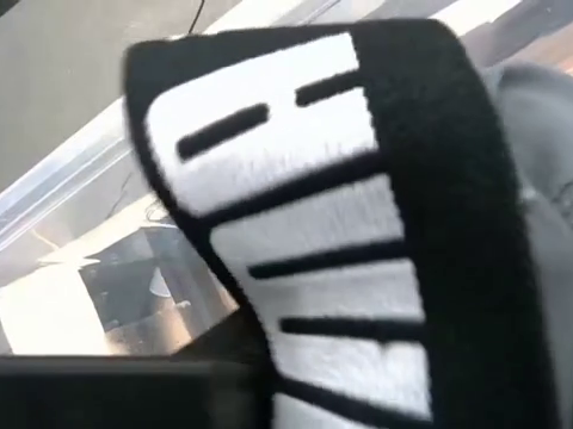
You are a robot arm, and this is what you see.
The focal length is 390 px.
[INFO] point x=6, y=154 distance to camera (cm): 34
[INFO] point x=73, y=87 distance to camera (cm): 32
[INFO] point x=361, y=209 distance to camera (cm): 5
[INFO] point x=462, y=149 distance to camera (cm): 4
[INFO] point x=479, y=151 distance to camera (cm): 4
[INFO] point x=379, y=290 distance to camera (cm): 5
